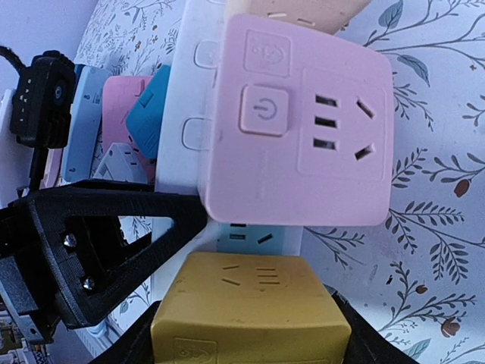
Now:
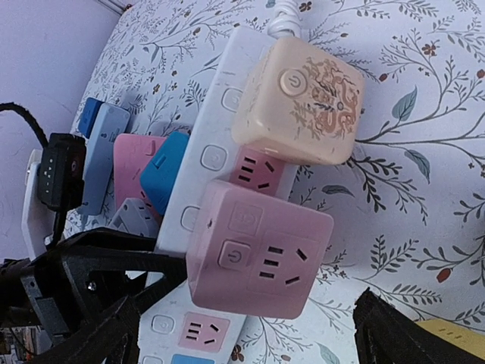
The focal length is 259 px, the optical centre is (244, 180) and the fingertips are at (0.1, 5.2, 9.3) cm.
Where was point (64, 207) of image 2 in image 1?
[42, 140]
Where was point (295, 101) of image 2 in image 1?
out of view
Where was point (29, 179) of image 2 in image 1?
[2, 108]
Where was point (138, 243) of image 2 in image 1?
[127, 187]
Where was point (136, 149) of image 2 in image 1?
[125, 89]
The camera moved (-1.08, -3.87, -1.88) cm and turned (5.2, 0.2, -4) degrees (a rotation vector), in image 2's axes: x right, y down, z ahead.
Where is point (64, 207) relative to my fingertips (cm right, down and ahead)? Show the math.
Same point in image 1: (42, 140)
Lens distortion: too large to triangulate
Depth by eye ≈ 14.5 cm
Right of the camera ≈ -12.2 cm
Down from the camera ≈ 1.8 cm
From the fingertips = (right, down, depth) - fingertips = (-12.2, 1.8, 14.5) - (0.1, 5.2, 9.3) = (-12.3, -3.4, 5.2) cm
Is that point where the fingertips would close? no
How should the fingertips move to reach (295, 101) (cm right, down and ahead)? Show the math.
Same point in image 1: out of view, so can't triangulate
Depth by eye ≈ 11.4 cm
Right of the camera ≈ 2.4 cm
Down from the camera ≈ -3.7 cm
From the fingertips = (right, down, depth) - fingertips = (2.4, -3.7, 11.4) - (0.1, 5.2, 9.3) = (2.3, -8.9, 2.1) cm
Is that point where the fingertips would close? no
